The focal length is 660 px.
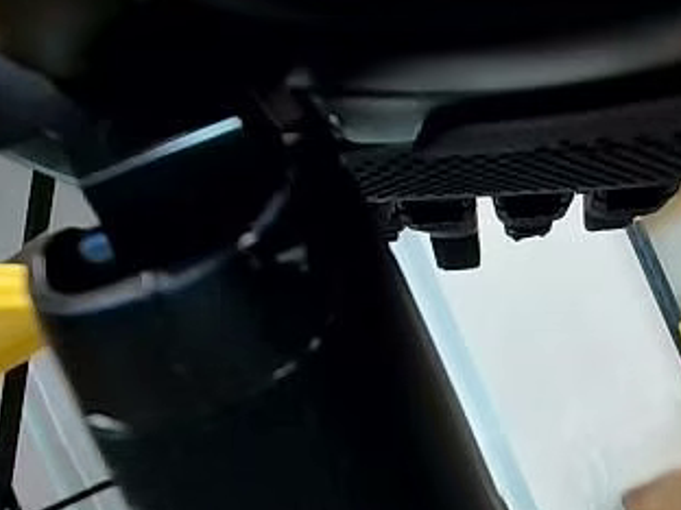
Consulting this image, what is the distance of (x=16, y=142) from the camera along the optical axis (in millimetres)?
68

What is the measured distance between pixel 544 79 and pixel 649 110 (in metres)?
0.011

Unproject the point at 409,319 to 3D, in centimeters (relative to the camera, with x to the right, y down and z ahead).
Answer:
(0.7, 0.7, 6.9)

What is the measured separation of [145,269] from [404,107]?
0.027 m

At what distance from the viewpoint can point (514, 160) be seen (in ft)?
0.239

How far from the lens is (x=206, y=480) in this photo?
0.199 ft

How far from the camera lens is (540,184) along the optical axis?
0.259ft

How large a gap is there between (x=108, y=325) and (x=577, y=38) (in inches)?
1.78

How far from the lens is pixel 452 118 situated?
62 mm

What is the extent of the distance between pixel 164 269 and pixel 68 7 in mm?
20

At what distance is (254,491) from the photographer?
6.1cm

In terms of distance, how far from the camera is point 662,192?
0.279 feet

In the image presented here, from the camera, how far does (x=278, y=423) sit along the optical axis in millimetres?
60

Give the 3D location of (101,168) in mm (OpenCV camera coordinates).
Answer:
(-20, -7, 64)

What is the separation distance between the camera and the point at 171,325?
5.8 centimetres

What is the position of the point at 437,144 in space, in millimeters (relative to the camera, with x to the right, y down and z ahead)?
(10, -11, 68)
